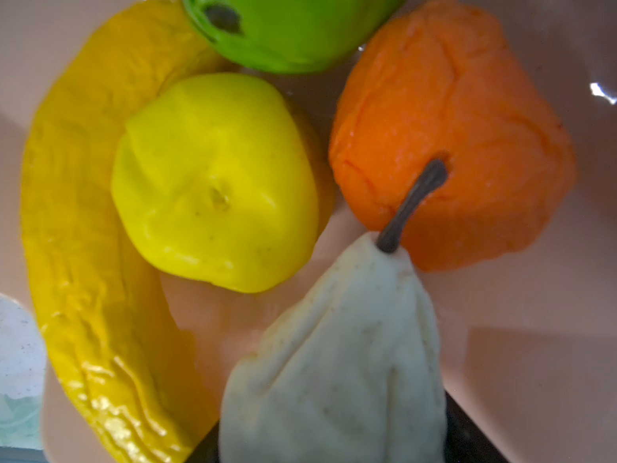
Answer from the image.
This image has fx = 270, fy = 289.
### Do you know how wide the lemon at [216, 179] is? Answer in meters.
0.057 meters wide.

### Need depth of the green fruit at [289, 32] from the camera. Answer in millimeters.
Close to 63 millimeters.

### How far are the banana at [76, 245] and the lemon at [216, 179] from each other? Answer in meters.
About 0.049 meters apart.

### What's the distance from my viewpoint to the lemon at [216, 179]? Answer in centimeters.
Approximately 7.2 centimeters.

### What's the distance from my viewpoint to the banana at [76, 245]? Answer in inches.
Depth: 3.1 inches.

